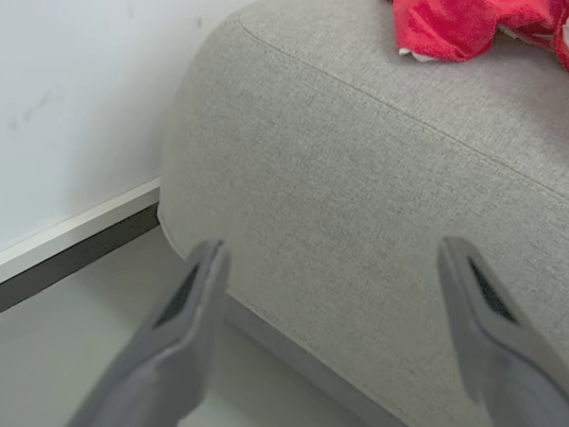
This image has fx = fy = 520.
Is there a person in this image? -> no
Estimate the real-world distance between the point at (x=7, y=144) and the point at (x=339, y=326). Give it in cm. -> ~32.1 cm
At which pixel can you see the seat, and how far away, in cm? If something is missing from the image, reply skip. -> (x=546, y=255), 29.9 cm
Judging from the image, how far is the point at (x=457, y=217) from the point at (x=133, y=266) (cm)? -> ~42.4 cm
